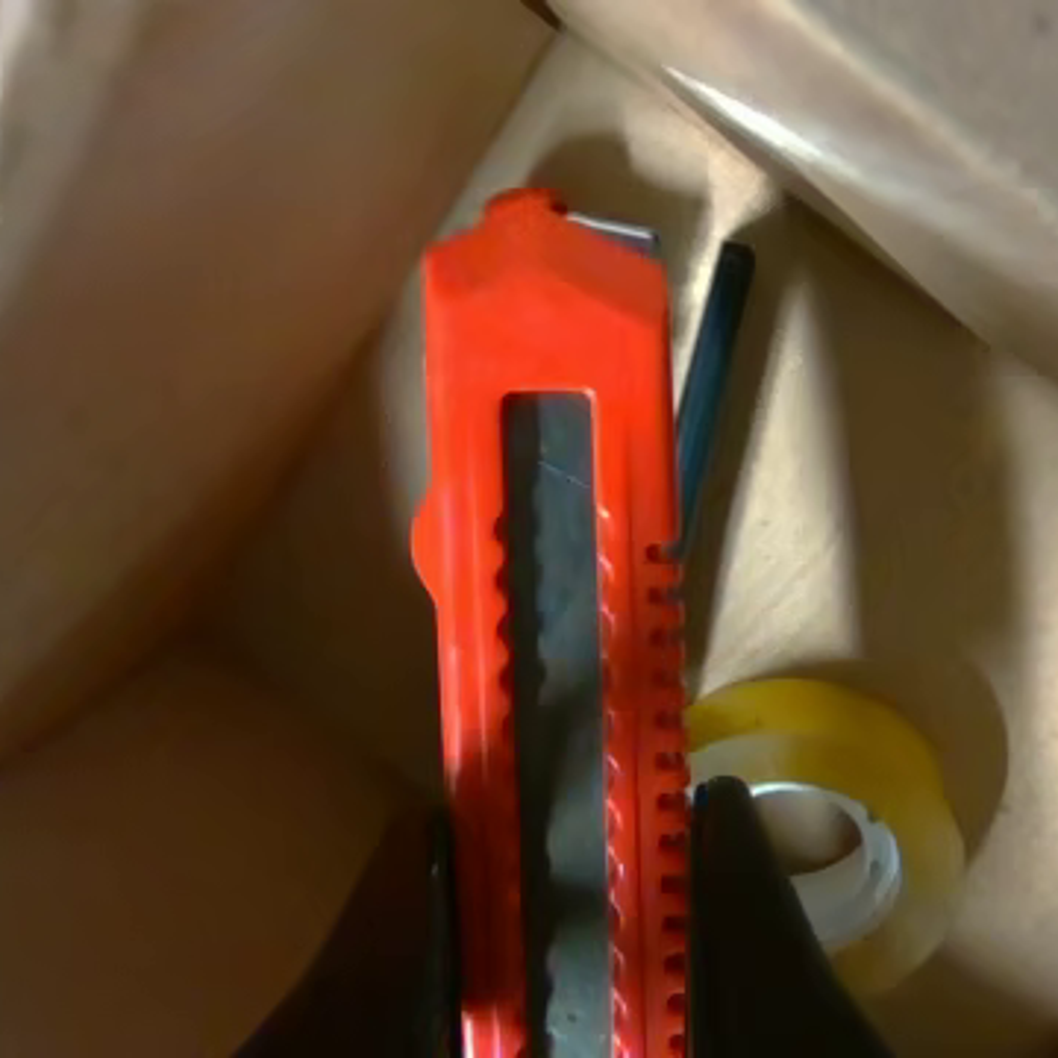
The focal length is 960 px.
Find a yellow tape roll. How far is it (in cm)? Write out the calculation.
Location: (786, 733)
Opposite edges: (753, 683), (941, 939)
Apparent span = √((941 − 753)² + (939 − 683)²) = 318 px
Real span ≈ 5.3 cm
Depth = focal length × real span ÷ apparent span = 960 × 5.3 ÷ 318 = 16.0 cm
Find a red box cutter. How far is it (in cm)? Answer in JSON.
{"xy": [545, 298], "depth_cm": 6.8}
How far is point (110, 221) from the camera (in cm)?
8.6
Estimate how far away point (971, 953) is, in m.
0.180
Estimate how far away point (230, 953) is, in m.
0.140
